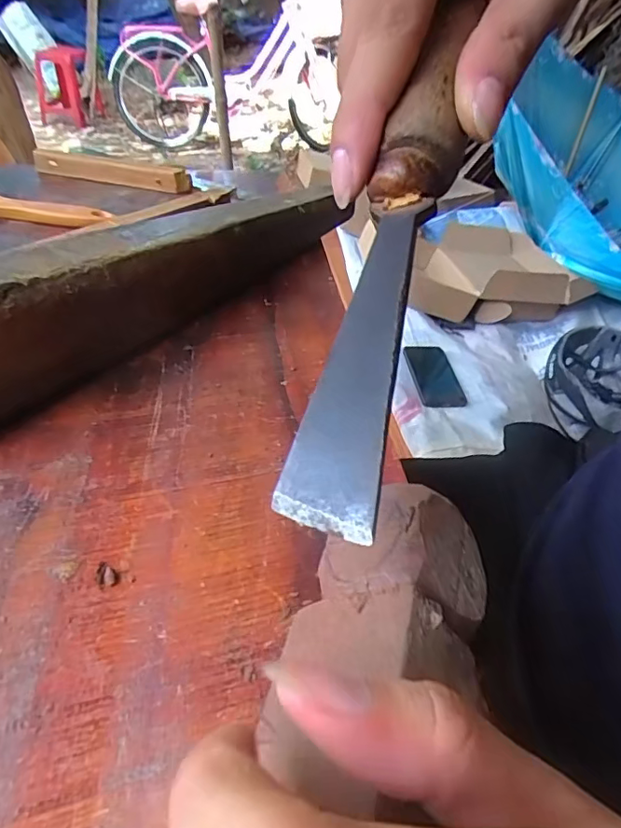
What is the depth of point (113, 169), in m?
0.48
